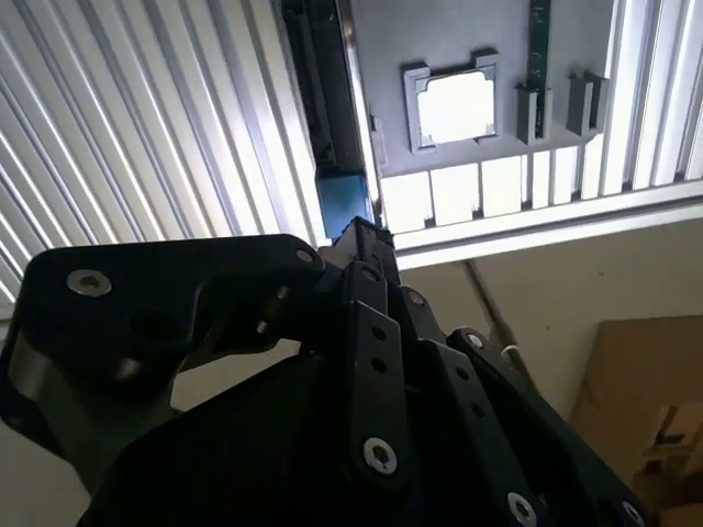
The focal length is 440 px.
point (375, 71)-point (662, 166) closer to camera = Point (375, 71).
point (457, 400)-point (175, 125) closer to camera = Point (457, 400).
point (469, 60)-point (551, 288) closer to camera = Point (469, 60).
